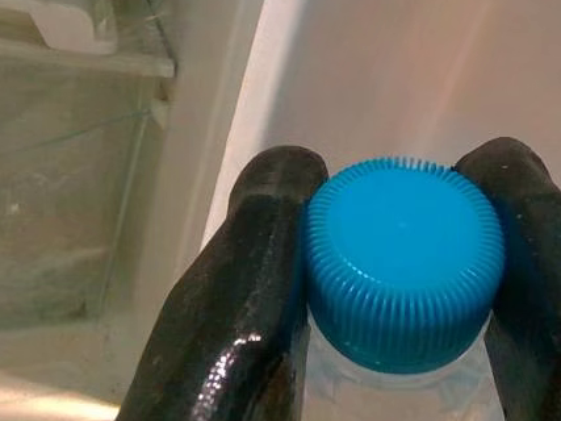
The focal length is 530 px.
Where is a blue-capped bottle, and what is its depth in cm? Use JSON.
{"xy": [402, 242], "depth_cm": 7.2}
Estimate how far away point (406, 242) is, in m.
0.072
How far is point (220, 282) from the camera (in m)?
0.063
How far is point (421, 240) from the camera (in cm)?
7.2
